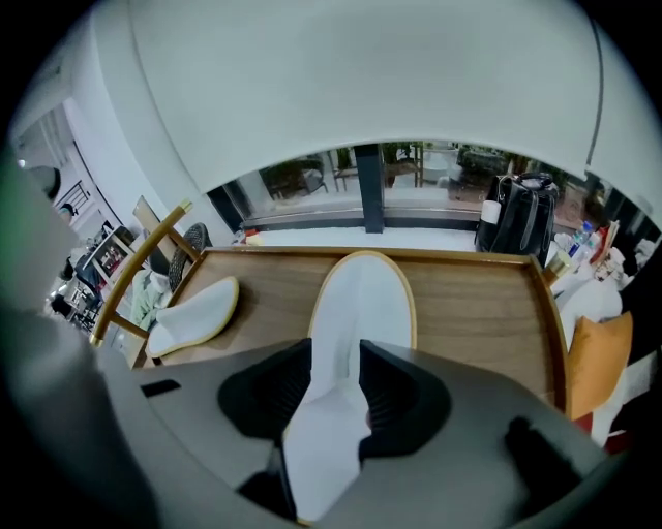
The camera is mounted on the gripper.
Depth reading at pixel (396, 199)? 0.740m
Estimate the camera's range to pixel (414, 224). 0.641m
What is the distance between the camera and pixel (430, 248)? 0.564m
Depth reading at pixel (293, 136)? 0.409m
